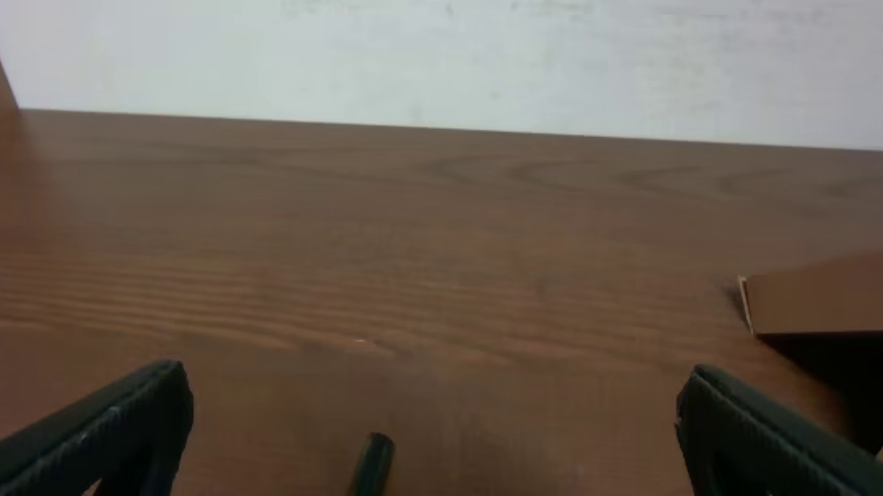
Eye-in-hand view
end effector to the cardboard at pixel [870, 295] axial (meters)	0.139
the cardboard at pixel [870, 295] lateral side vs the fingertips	right
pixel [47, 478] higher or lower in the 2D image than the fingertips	lower
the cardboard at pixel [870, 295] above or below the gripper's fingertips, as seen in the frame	above
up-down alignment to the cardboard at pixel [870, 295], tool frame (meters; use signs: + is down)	0.079
